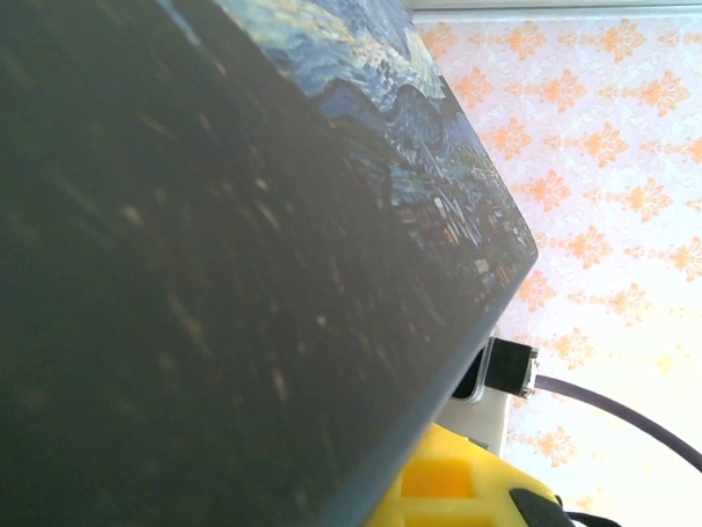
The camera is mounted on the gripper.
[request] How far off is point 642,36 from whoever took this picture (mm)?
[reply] approx. 620 millimeters
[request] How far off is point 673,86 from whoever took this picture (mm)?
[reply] approx. 609 millimeters
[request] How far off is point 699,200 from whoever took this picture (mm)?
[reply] approx. 600 millimeters
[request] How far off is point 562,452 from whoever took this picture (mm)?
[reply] approx. 640 millimeters
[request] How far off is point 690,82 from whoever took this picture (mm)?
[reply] approx. 604 millimeters
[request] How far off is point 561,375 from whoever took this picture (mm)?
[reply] approx. 641 millimeters
